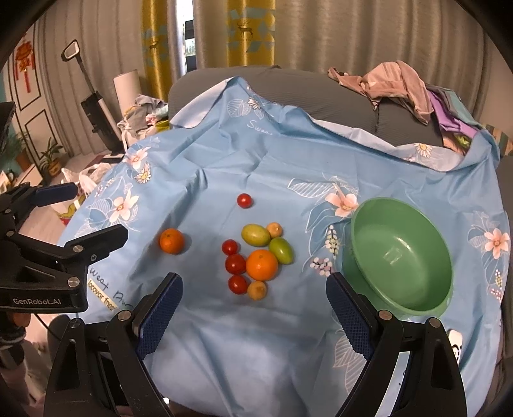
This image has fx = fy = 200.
Carrying the green bowl at x=396, y=261 to the orange at x=260, y=264 means a horizontal move to the left in the frame.
The horizontal direction the blue cloth at x=230, y=353 must move in the image to reach the green bowl at x=396, y=261 is right.
The way the orange at x=260, y=264 must go, vertically in the frame, to land at the blue cloth at x=230, y=353 is down.
For the blue cloth at x=230, y=353 versus the green bowl at x=396, y=261 in the camera frame, the vertical direction is down.
